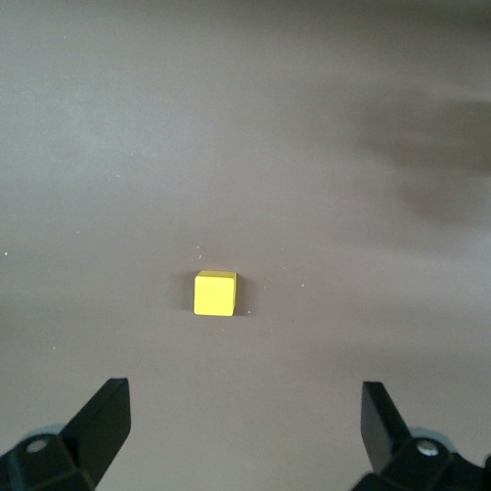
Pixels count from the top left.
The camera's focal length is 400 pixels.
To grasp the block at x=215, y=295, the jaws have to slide left.
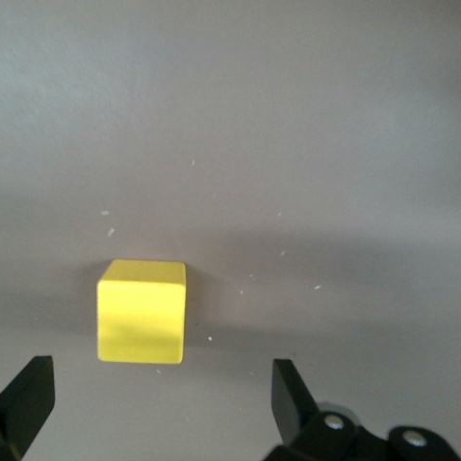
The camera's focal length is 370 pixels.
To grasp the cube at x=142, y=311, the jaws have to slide left.
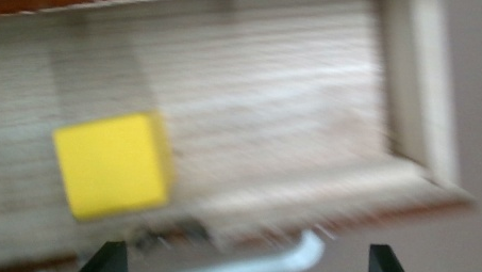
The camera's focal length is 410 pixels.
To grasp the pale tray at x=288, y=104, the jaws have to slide right.
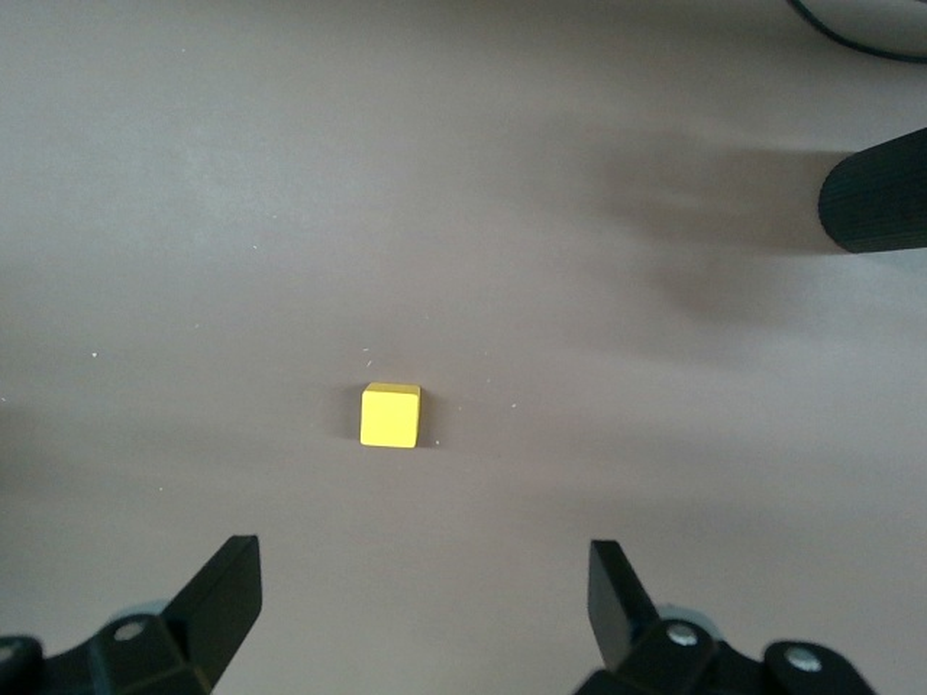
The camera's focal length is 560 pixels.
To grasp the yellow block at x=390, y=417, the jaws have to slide left.
